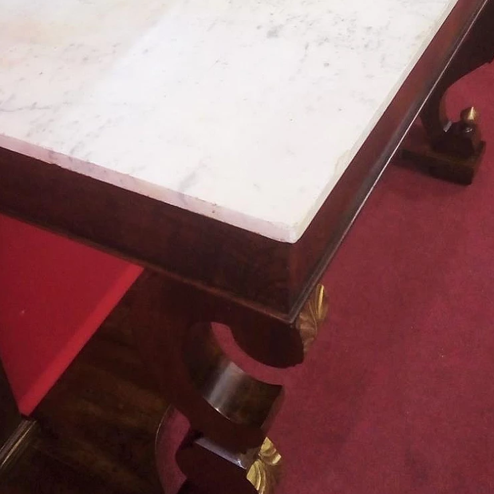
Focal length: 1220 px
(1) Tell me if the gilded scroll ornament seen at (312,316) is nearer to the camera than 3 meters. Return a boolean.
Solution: True
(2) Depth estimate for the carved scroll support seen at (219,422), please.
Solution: About 1.69 meters
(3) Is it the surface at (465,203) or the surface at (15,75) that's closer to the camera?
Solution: The surface at (15,75)
